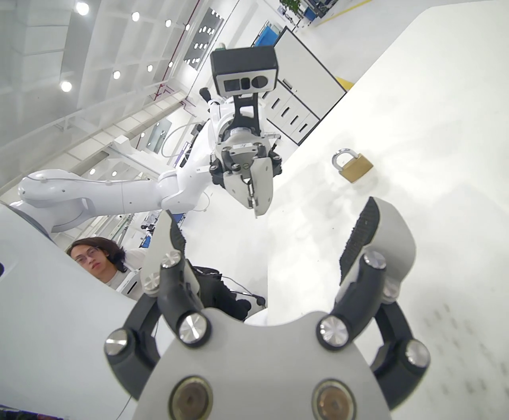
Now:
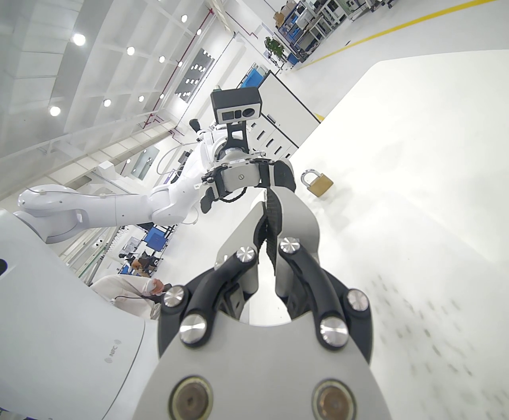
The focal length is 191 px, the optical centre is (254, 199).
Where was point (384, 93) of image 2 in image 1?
[440, 47]
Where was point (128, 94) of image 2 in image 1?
[136, 64]
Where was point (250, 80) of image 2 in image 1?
[263, 40]
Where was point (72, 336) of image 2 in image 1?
[78, 335]
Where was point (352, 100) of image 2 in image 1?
[395, 56]
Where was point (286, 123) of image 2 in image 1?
[305, 89]
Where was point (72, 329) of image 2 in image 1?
[77, 327]
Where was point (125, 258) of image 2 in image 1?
[147, 229]
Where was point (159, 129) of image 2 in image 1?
[170, 100]
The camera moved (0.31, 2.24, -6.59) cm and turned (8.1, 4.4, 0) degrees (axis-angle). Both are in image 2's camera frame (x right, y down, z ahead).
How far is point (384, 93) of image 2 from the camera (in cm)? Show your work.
Match in image 1: (440, 47)
Lens distortion: too large to triangulate
Estimated depth ≈ 41.0 cm
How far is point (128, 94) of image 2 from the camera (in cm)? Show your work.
Match in image 1: (136, 64)
Lens distortion: too large to triangulate
Estimated depth ≈ 447.5 cm
